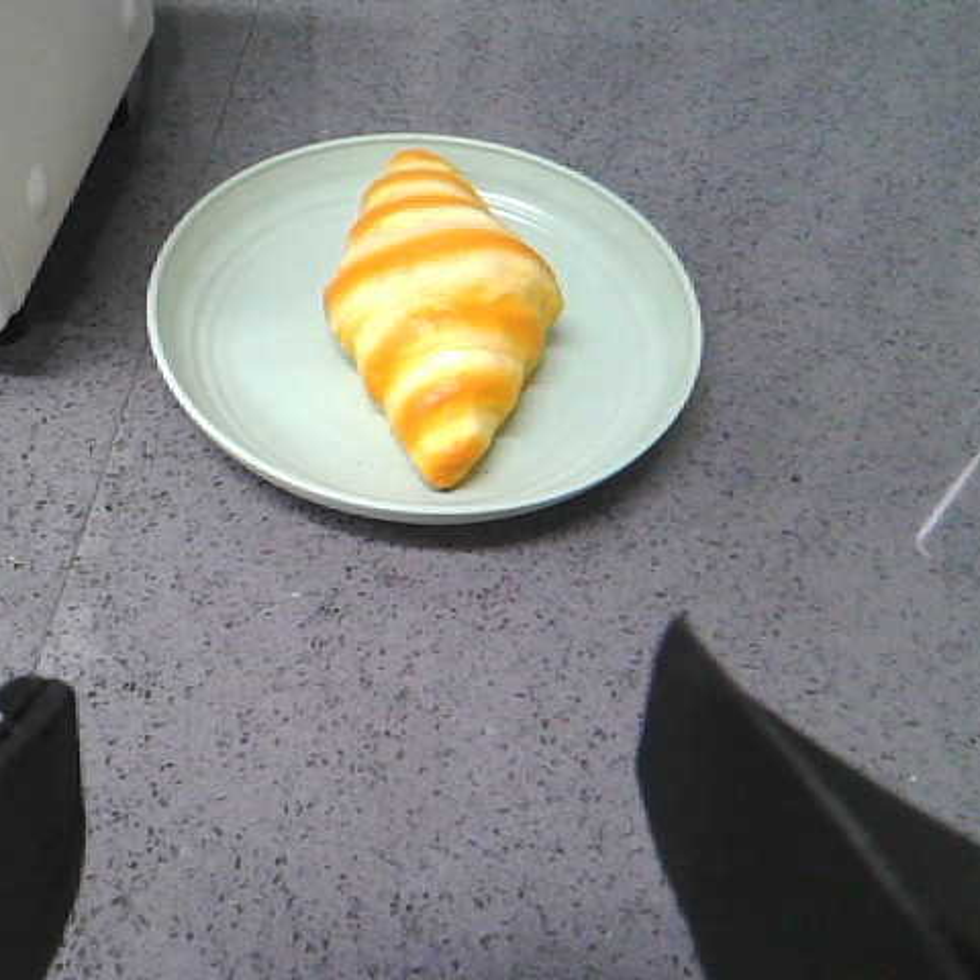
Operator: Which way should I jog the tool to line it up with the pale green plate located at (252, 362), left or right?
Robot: left
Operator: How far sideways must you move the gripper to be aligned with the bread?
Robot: right by 34 mm
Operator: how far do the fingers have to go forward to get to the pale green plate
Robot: ~257 mm
